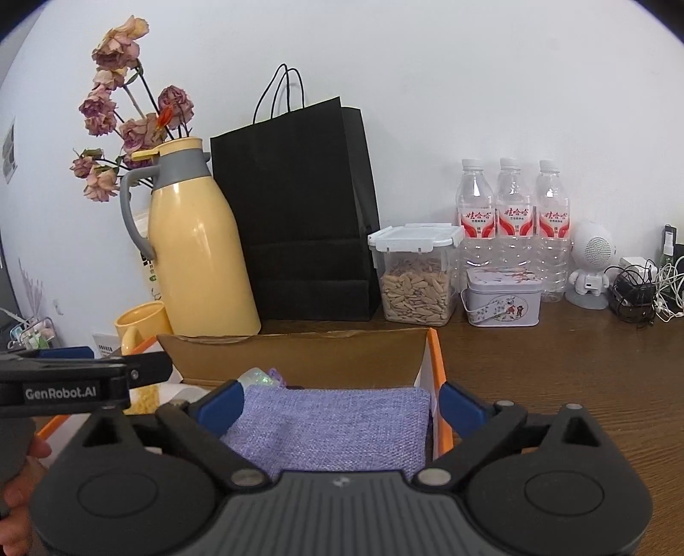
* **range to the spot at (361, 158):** 0.43 meters
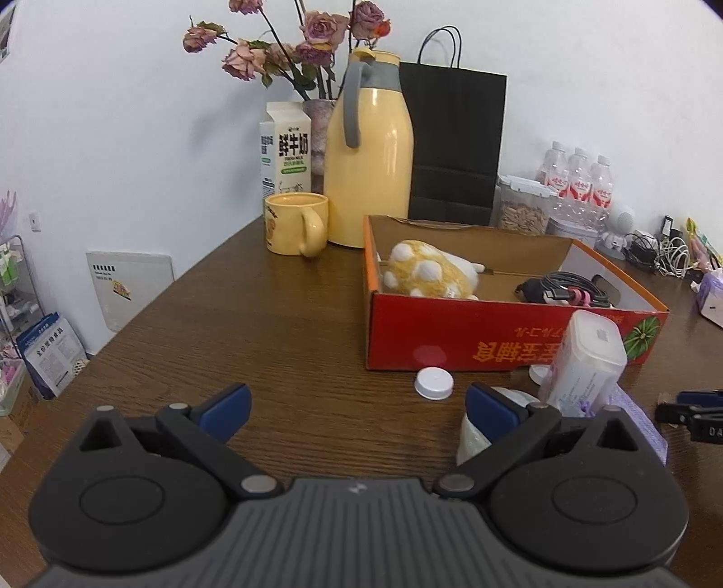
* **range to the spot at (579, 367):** 0.17 meters
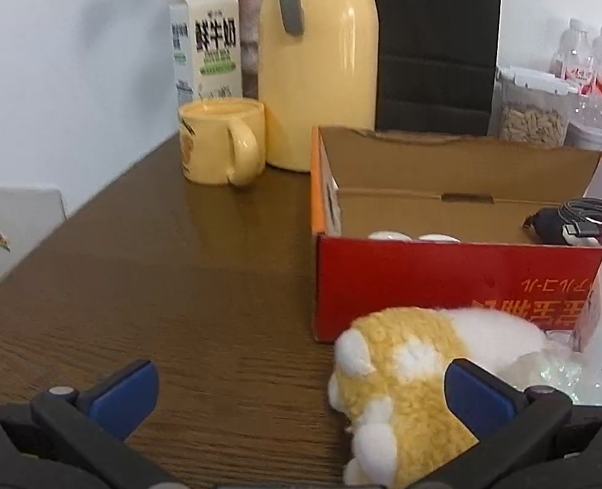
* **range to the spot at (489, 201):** 0.44 meters
